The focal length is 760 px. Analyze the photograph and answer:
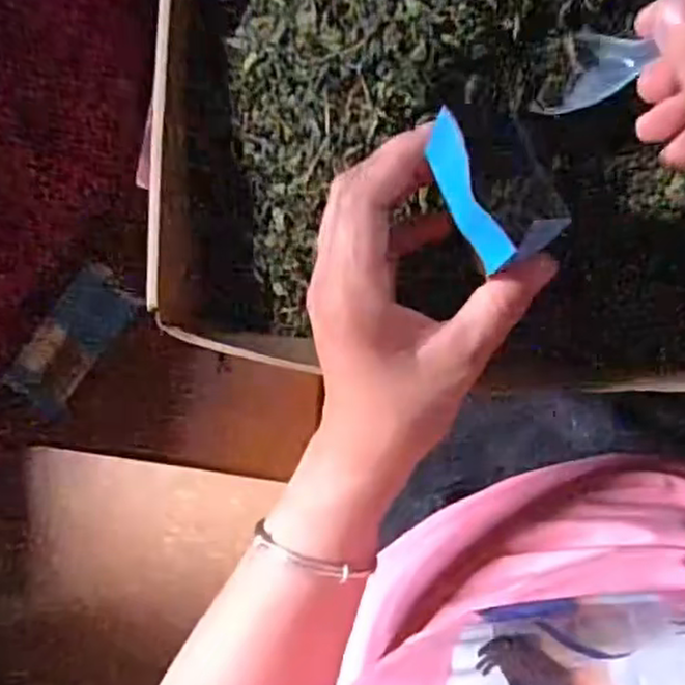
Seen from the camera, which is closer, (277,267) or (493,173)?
(493,173)

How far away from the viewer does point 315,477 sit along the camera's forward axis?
34.3 centimetres

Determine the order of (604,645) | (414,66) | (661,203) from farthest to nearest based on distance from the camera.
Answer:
(661,203), (414,66), (604,645)

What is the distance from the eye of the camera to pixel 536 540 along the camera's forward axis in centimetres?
39.7

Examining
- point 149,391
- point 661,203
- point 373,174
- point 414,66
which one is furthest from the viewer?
point 149,391

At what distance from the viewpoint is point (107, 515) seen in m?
1.106

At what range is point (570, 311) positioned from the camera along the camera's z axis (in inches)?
17.08

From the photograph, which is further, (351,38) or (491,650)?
(351,38)

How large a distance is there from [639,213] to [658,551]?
0.177 m

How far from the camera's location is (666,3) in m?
0.295

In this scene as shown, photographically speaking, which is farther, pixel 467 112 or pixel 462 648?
pixel 467 112

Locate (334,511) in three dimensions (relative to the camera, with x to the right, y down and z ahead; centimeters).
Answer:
(-0.3, 7.6, 34.1)

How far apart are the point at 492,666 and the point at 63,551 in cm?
98.1

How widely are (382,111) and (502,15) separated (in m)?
0.066

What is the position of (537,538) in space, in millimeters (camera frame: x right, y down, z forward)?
(106, 106, 397)

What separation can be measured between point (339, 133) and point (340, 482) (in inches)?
6.40

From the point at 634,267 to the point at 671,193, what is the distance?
44 millimetres

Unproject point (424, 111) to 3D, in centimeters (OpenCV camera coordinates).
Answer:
(3.8, -10.4, 34.7)

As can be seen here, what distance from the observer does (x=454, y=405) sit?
321mm

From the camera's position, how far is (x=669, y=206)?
38.6 cm

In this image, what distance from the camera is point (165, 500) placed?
1.141 m

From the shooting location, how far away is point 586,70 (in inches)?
13.65
